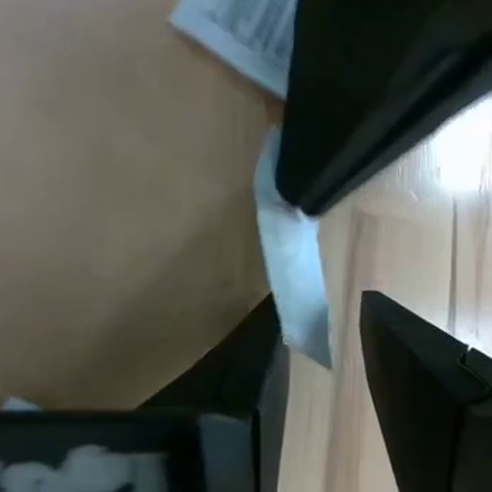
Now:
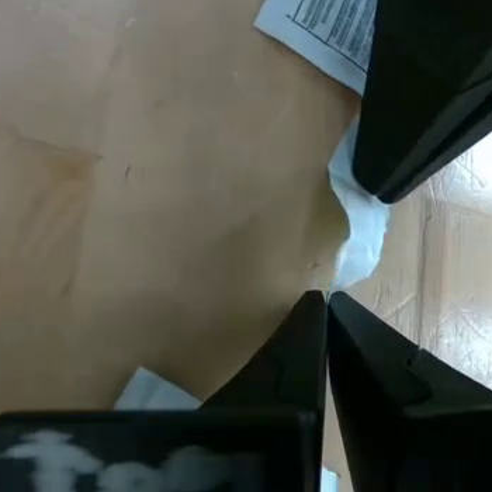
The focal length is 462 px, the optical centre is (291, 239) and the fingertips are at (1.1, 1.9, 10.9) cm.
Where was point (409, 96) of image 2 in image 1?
[324, 104]
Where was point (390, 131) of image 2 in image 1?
[307, 140]
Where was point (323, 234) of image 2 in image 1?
[238, 249]
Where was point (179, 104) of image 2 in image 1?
[74, 107]
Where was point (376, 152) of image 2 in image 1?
[298, 162]
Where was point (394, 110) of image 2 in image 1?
[310, 118]
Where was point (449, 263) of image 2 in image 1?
[379, 276]
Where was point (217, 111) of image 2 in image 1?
[119, 115]
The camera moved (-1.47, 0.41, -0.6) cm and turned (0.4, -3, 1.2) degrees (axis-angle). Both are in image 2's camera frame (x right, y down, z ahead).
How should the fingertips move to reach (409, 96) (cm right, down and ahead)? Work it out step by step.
Same point in image 1: (324, 104)
Lens distortion: small
Without the rotation = (324, 104) rotated by (-0.4, 3, -1.2) degrees = (346, 106)
Shift in x = 346 - 409 = -63 px
Pixels from centre = 346 - 291 = 55 px
Depth = (focal length * move right - pixels from centre * move ahead) / shift = (462 * (-1.47) - 55 * (-0.6)) / (-63) = (-679.14 - (-33)) / (-63) = -646.14 / (-63) = 10.3 cm
Right of the camera = (x - centre x) * depth / focal length = (409 - 291) * 10.3 / 462 = 2.6 cm
Down from the camera = (y - centre y) * depth / focal length = (96 - 239) * 10.3 / 462 = -3.2 cm
From the fingertips = (right, down, depth) - fingertips = (2.6, -3.2, 10.3) - (1.1, 1.9, 10.9) = (1.5, -5.1, -0.6) cm
Between the fingers? no
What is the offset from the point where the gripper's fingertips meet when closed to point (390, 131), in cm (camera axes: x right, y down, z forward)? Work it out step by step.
Same point in image 1: (307, 140)
Lens distortion: small
Without the rotation = (307, 140) rotated by (-0.4, 3, -1.2) degrees = (329, 143)
Shift in x = 329 - 390 = -61 px
Pixels from centre = 329 - 291 = 38 px
Depth = (focal length * move right - pixels from centre * move ahead) / shift = (462 * (-1.47) - 38 * (-0.6)) / (-61) = (-679.14 - (-22.8)) / (-61) = -656.34 / (-61) = 10.8 cm
Right of the camera = (x - centre x) * depth / focal length = (390 - 291) * 10.8 / 462 = 2.3 cm
Down from the camera = (y - centre y) * depth / focal length = (131 - 239) * 10.8 / 462 = -2.5 cm
From the fingertips = (right, down, depth) - fingertips = (2.3, -2.5, 10.8) - (1.1, 1.9, 10.9) = (1.2, -4.4, -0.1) cm
Between the fingers? no
